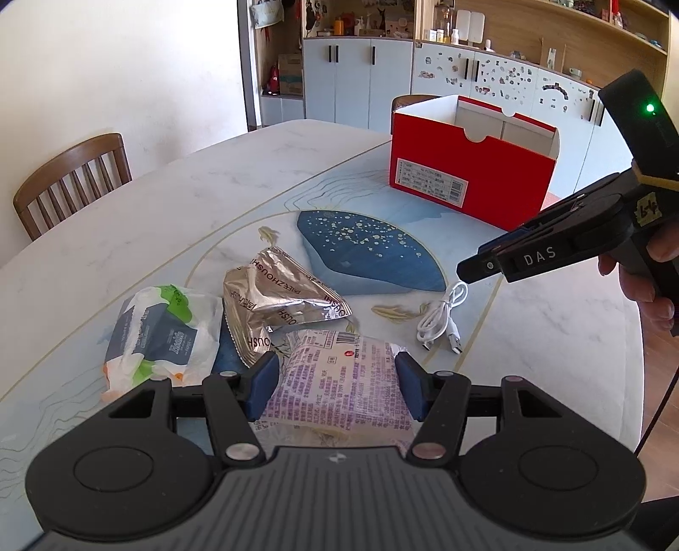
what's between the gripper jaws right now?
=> a clear plastic packet with purple print
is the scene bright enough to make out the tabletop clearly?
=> Yes, the lighting is bright and even, and the tabletop shows up clearly.
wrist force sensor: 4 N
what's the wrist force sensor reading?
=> The wrist force sensor reads 4 N.
Give me the depth of the table @ [170, 204]. Roughly is fine.
=> ~40 centimetres
does the red box @ [471, 170] exceed 80 centimetres in distance from the camera
Answer yes or no.
=> no
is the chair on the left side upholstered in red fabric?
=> No, it's a bare brown wooden chair with a slatted back.
